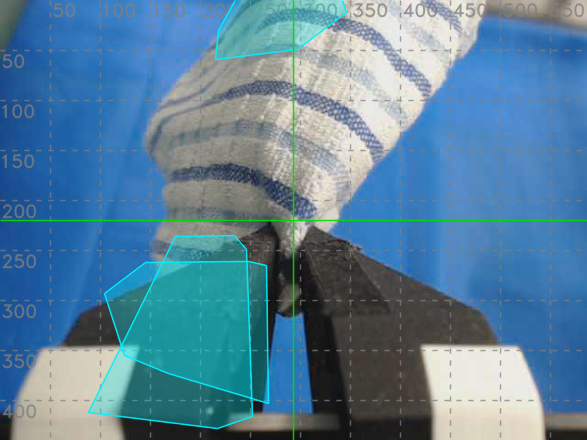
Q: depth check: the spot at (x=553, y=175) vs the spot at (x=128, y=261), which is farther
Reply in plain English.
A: I think the spot at (x=553, y=175).
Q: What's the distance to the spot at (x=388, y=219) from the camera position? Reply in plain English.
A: The spot at (x=388, y=219) sits about 55.4 cm away.
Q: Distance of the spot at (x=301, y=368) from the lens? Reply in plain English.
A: I'd say 47.2 cm.
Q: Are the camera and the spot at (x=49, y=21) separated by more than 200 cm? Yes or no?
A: No.
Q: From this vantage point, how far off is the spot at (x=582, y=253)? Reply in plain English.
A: Roughly 55.6 cm.
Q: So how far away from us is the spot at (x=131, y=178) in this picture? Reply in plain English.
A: It's 55.6 cm away.
